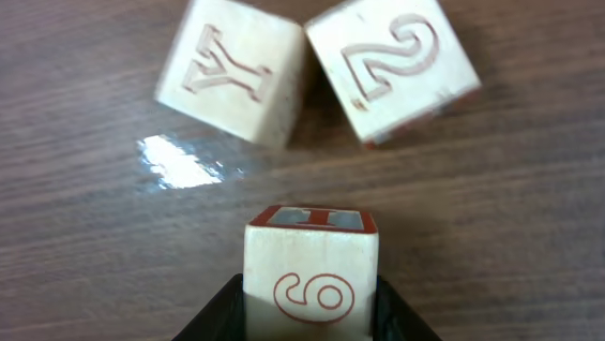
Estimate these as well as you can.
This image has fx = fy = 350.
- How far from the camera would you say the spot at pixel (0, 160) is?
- approx. 13.5 cm
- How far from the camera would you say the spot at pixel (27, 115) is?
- approx. 13.2 cm
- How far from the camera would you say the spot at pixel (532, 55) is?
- approx. 9.8 cm
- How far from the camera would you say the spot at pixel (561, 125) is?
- approx. 9.7 cm
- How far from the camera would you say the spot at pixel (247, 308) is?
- approx. 8.2 cm
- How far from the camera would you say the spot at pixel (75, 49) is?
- approx. 12.8 cm
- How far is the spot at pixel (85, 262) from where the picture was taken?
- approx. 12.8 cm
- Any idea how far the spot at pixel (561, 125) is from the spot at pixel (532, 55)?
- approx. 2.2 cm
